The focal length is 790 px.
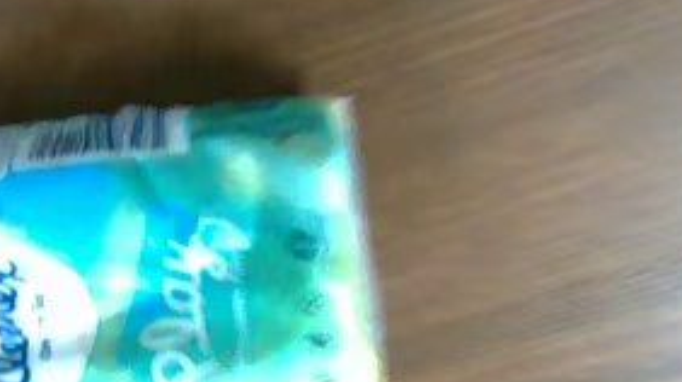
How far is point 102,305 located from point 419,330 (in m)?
0.07

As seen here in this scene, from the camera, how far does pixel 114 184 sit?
0.395 feet

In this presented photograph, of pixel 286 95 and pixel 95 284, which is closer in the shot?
pixel 95 284

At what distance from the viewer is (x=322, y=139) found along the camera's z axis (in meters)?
0.12

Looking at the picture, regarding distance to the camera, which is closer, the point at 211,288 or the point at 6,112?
the point at 211,288

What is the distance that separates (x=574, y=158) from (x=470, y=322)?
0.130 feet

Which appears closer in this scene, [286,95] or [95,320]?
[95,320]

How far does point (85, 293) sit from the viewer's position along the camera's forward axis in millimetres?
122

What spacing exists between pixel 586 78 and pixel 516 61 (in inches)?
0.54

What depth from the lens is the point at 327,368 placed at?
12.5 centimetres

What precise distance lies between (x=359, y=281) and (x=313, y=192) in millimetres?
16

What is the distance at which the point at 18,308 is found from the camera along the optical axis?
12.1 centimetres

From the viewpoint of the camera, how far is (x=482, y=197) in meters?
0.16

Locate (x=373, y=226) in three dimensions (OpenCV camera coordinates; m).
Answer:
(0.006, 0.007, 0.158)

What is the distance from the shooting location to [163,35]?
146 mm

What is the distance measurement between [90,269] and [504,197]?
0.265ft

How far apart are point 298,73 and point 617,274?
3.02 inches

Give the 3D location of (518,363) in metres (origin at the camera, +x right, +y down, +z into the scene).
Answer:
(0.037, 0.037, 0.169)

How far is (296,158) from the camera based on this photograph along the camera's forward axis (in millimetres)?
119

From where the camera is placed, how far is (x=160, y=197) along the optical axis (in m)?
0.12

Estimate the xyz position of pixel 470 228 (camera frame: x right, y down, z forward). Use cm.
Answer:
(2.6, 0.8, 15.9)
